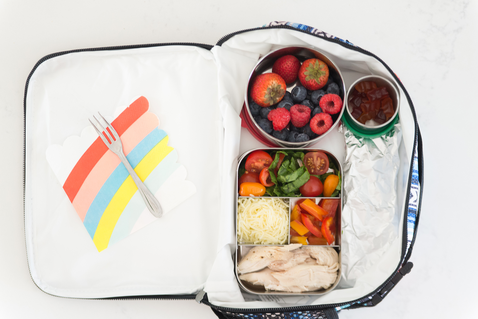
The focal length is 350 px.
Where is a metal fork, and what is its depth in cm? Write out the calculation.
Location: (118, 151)
Edges: (94, 115), (160, 216)
Apparent span = sqrt((160 - 94)^2 + (216 - 115)^2) = 121 px
Real span: about 14.4 cm
Distance from the camera = focal length * real span / apparent span = 350 * 14.4 / 121 = 41.7 cm
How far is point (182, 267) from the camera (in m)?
0.412
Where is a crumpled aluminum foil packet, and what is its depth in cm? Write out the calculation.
Location: (368, 200)
Edges: (352, 286), (378, 137)
Apparent span = sqrt((378 - 352)^2 + (286 - 137)^2) = 151 px
Real span: about 18.3 cm
Distance from the camera = focal length * real span / apparent span = 350 * 18.3 / 151 = 42.4 cm
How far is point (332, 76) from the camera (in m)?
0.420
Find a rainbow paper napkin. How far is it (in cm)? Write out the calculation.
Location: (112, 178)
Edges: (75, 207), (167, 141)
Apparent span = sqrt((167 - 75)^2 + (207 - 141)^2) = 113 px
Real span: about 13.7 cm
Distance from the camera = focal length * real span / apparent span = 350 * 13.7 / 113 = 42.4 cm
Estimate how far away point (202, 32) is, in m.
0.454
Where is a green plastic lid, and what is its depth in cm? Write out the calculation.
Location: (367, 132)
Edges: (342, 121), (391, 129)
Apparent span = sqrt((391 - 342)^2 + (129 - 121)^2) = 50 px
Real span: about 6.0 cm
Distance from the camera = focal length * real span / apparent span = 350 * 6.0 / 50 = 42.0 cm
